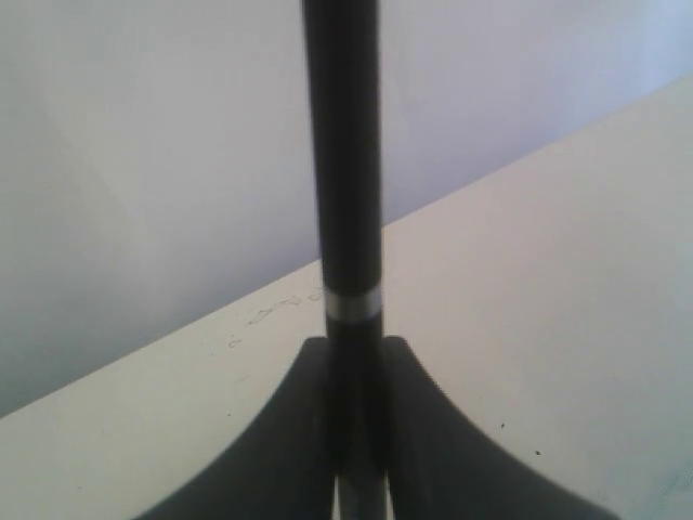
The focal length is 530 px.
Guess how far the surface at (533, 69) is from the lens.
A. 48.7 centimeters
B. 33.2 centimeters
A. 48.7 centimeters
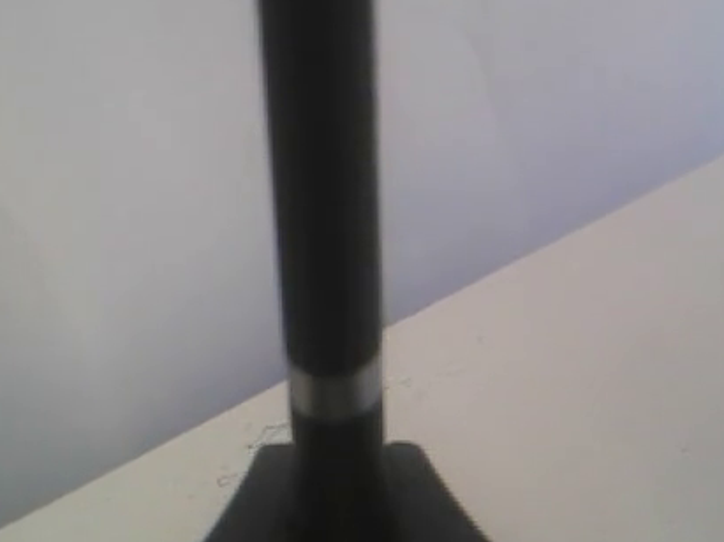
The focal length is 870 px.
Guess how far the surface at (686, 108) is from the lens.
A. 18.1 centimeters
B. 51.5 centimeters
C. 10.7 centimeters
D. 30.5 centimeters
B. 51.5 centimeters
